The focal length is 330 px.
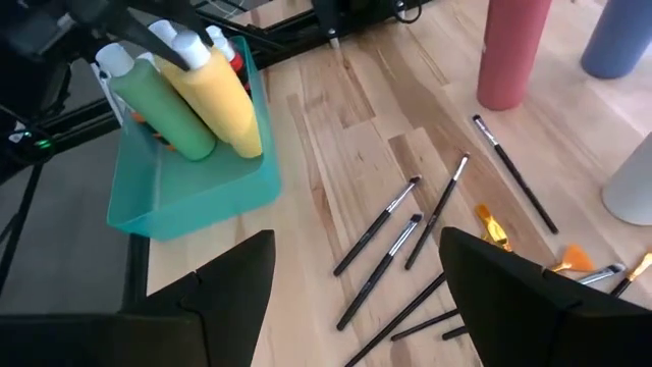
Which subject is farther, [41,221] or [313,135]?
[41,221]

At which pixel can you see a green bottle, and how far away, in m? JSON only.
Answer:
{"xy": [163, 112], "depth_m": 0.381}

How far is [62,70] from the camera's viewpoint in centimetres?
249.3

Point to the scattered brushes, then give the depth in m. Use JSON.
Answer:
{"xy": [380, 268], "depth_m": 0.310}

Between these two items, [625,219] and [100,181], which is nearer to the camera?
[625,219]

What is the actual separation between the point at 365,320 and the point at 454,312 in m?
0.078

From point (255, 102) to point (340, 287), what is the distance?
0.237m

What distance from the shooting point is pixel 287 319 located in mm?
314

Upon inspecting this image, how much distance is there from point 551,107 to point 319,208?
0.277m

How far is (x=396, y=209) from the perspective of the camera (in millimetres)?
342

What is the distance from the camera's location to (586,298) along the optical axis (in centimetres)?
6.2

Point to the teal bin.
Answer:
[194,194]

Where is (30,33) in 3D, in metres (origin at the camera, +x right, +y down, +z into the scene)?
(-0.210, -0.104, 0.227)

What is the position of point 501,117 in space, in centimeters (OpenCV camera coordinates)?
(18.8, -7.3, 36.6)

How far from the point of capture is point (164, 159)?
1.557 feet

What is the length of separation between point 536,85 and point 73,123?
27.98 inches

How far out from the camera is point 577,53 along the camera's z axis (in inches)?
15.08

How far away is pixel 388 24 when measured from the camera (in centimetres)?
50.0

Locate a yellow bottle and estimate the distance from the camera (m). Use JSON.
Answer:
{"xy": [219, 97], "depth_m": 0.340}

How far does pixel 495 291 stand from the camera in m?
0.077

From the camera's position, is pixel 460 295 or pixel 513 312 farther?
pixel 460 295
